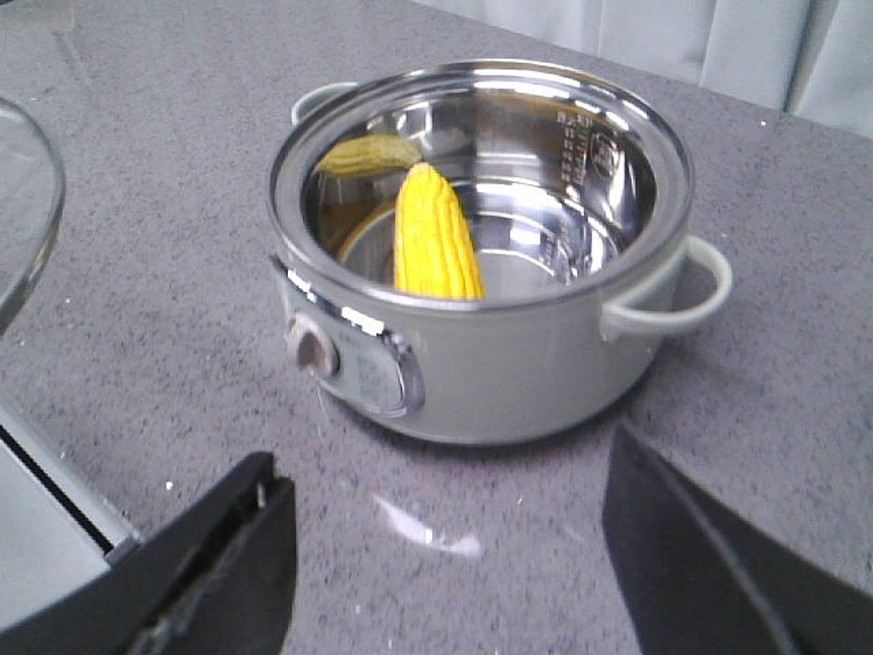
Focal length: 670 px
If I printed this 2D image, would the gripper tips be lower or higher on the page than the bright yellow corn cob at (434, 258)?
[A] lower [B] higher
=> [A]
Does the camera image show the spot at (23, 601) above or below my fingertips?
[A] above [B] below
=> [B]
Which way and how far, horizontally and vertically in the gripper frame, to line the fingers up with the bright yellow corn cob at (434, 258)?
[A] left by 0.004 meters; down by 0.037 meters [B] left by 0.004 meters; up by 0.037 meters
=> [A]
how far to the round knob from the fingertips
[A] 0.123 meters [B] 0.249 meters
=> [B]
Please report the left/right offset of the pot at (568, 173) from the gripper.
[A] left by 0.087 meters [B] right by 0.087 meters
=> [B]
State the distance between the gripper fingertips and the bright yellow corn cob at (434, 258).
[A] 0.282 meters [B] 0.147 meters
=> [A]
